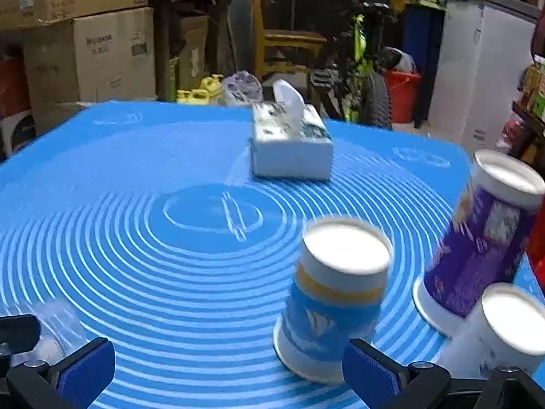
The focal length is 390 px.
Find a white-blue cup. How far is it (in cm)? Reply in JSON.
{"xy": [341, 276], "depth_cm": 19.6}
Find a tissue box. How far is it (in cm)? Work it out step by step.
Position in the image: (288, 148)
Opposite edges: (252, 139), (332, 143)
Size in the image = sqrt((332 - 252)**2 + (143 - 139)**2) = 80 px
Actual size ~ 9.2 cm
Depth = focal length * actual size / size in the image = 390 * 9.2 / 80 = 44.8 cm
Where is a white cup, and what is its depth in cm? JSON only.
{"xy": [507, 330], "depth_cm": 16.4}
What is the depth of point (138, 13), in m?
1.10
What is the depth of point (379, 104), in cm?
76.1
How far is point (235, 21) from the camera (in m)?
2.14
